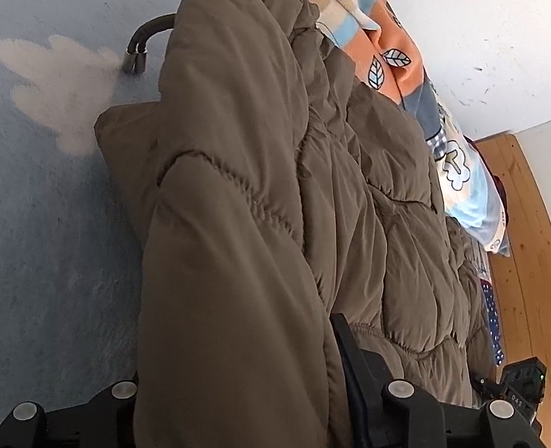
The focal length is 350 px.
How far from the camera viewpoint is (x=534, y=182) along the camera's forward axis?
108.3 cm

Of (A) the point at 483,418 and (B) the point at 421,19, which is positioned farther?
(B) the point at 421,19

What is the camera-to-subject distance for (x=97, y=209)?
14.5cm

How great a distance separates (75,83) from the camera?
0.496ft

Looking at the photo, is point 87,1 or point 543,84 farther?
point 543,84

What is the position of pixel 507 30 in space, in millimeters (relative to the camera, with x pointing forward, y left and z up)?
(799, -748, 626)

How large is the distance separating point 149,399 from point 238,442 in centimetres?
2.1

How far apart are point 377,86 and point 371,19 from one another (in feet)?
0.362

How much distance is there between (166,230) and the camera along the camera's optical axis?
3.21 inches

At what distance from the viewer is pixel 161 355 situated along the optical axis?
0.069 meters

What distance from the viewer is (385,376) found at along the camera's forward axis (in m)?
0.083

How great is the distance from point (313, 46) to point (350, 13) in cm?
36.3

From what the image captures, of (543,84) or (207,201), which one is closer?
(207,201)

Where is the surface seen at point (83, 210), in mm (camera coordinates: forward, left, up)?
(139, 86, 6)

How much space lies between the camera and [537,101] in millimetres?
1041

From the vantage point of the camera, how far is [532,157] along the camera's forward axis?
1136 millimetres

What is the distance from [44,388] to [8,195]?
0.079 meters
